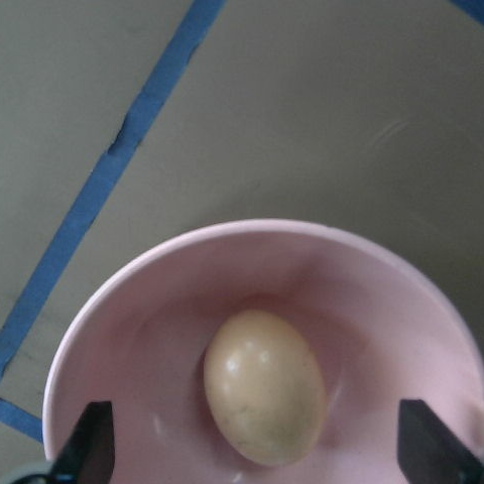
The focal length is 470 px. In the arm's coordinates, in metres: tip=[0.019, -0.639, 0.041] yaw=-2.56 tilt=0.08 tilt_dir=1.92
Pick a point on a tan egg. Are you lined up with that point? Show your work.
Tan egg: pixel (264, 382)
Going straight down, the gripper lands at: (251, 403)
Offset right in the image ≈ 0.004 m
Offset up in the image ≈ 0.007 m
Image right, in the arm's axes = (cos(yaw), sin(yaw)) = (cos(-2.56), sin(-2.56)) = (-0.836, -0.549)
Image up, in the arm's axes = (-sin(yaw), cos(yaw)) = (0.549, -0.836)
Move = offset right × image right + offset up × image up = 0.004 × (-0.836, -0.549) + 0.007 × (0.549, -0.836) = (0.000, -0.008) m
Target = tip + move = (0.019, -0.639) + (0.000, -0.008) = (0.019, -0.647) m
Distance to move = √(0.000² + (-0.008)²) = 0.008 m
Lined up (within 0.02 m)? 0.008 < 0.02, so yes
